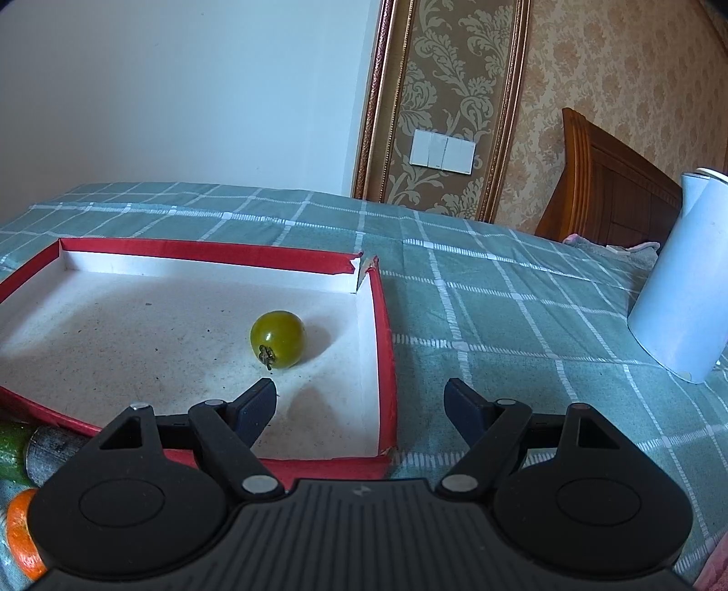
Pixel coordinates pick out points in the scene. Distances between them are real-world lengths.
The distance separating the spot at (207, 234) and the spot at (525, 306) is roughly 368 mm.
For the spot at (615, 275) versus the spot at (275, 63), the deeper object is the spot at (275, 63).
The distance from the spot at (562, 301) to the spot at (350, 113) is 669 mm.
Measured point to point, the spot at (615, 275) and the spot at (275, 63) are 857 mm apart.
